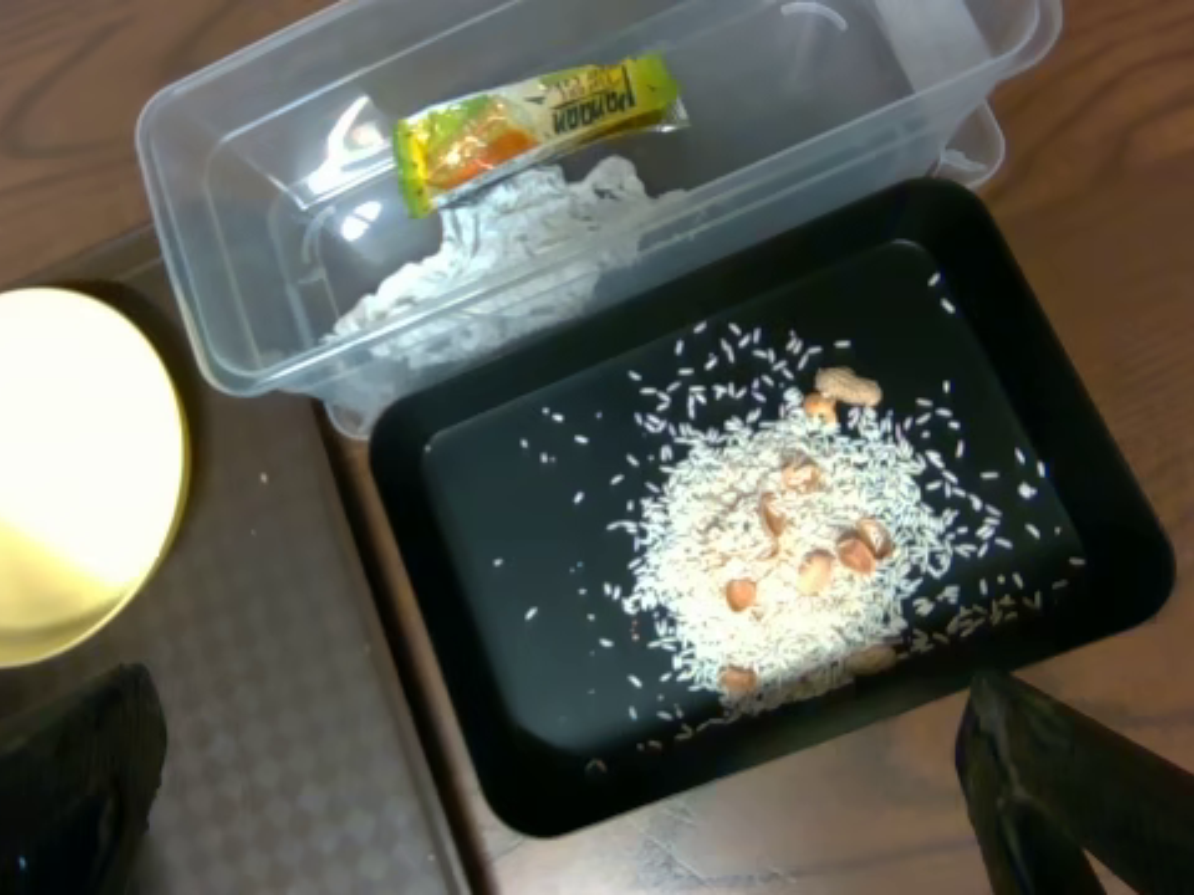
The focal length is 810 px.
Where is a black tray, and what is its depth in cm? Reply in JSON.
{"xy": [891, 277], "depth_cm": 35.7}
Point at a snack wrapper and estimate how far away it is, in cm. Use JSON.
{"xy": [476, 137], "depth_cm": 36.6}
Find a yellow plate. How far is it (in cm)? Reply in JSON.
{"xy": [18, 486], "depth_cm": 41.1}
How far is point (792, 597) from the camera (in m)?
0.341
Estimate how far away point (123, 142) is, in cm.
43.6
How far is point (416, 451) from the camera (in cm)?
37.3
